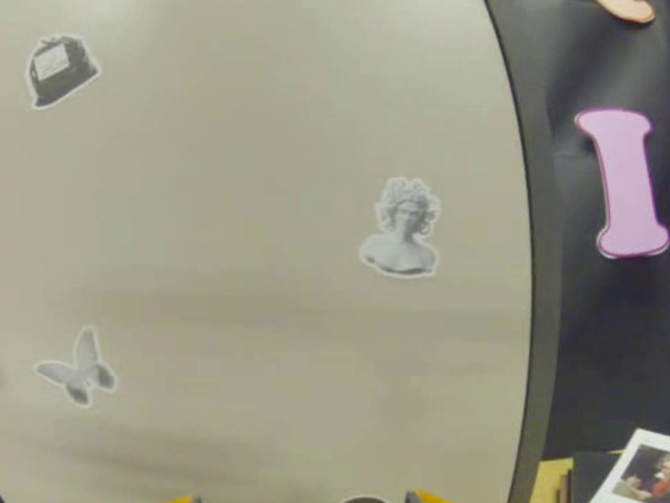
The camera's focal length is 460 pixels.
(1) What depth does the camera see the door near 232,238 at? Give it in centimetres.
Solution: Maybe 18.3cm.
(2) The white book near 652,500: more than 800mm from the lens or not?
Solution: Nope.
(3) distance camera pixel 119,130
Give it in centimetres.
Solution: Pixel 119,130 sits about 17.6cm away.
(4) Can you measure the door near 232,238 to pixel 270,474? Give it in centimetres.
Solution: I get 13.3cm.
